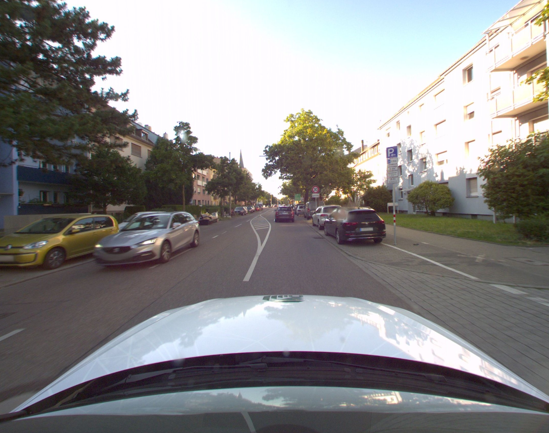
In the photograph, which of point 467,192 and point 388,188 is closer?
point 467,192

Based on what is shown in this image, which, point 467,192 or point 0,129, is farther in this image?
point 467,192

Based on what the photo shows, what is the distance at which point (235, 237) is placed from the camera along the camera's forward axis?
11.8 m

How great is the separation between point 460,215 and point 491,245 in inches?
544

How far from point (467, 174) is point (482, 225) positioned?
726cm

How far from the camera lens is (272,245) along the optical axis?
30.9 feet

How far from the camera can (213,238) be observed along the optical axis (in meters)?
12.5

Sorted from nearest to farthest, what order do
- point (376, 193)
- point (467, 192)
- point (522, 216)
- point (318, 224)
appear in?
point (522, 216) < point (318, 224) < point (467, 192) < point (376, 193)

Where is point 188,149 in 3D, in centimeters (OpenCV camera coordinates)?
(-613, -472, 1750)

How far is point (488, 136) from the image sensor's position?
52.6ft

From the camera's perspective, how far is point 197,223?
1009 cm

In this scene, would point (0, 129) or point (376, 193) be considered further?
point (376, 193)

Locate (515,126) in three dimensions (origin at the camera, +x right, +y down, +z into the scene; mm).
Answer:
(14352, -5305, 14108)

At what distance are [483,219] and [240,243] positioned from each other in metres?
14.1

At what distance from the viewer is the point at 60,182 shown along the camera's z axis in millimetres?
20705

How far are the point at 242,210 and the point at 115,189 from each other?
2172 centimetres

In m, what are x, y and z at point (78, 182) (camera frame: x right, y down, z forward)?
(-16.02, -2.74, 20.45)

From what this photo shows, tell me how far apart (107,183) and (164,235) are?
16641 millimetres

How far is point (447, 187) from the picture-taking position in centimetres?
1939

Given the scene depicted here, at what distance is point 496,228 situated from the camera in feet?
37.5

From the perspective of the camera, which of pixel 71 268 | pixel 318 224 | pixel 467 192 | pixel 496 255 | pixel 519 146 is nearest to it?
pixel 496 255

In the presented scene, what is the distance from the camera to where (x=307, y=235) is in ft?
41.9

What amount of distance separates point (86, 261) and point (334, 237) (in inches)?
372
